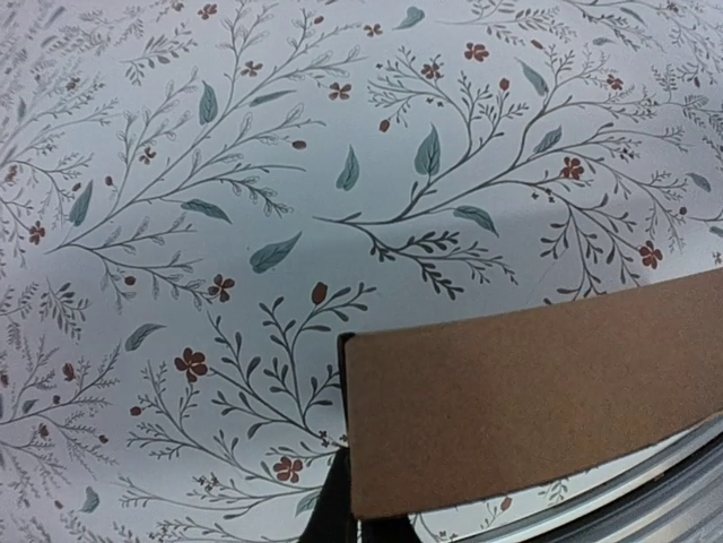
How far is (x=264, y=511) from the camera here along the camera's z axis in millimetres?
180

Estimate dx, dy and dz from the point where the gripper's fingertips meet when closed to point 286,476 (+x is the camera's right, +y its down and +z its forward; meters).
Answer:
(-0.038, 0.060, 0.090)

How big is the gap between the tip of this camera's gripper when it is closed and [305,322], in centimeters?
10.8

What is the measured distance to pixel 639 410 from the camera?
2.69 inches

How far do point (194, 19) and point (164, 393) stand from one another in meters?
0.261

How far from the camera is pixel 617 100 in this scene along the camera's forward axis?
0.677ft

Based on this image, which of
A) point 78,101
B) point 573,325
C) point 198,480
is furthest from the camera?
point 78,101

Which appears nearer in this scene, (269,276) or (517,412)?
(517,412)

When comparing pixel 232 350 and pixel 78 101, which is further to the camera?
pixel 78 101

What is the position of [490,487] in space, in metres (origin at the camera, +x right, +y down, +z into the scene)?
(0.025, 0.041, 0.061)

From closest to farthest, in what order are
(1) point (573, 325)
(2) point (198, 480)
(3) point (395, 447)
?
(3) point (395, 447) < (1) point (573, 325) < (2) point (198, 480)

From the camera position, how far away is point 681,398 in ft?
0.222

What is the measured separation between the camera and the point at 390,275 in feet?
0.645

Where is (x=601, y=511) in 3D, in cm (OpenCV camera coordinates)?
(15.6, 15.7, 17.7)

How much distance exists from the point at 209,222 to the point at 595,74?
0.272 metres

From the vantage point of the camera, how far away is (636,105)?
205mm

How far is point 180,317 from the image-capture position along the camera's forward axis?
199mm

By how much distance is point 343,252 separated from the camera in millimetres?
199

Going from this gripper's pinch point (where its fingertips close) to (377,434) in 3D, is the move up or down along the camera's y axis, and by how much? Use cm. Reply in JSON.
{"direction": "up", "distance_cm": 1.8}

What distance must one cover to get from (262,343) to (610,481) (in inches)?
8.70

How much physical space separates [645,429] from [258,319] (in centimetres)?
17.6

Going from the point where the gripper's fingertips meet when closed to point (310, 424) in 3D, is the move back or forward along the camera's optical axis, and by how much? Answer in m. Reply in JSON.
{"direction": "forward", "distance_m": 0.094}

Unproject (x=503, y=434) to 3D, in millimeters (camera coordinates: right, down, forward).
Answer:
(30, 35, 70)

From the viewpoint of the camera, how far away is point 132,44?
0.765 feet

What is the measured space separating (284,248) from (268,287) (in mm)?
23

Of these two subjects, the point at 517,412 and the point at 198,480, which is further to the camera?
the point at 198,480

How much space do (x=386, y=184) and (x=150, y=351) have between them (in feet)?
0.537
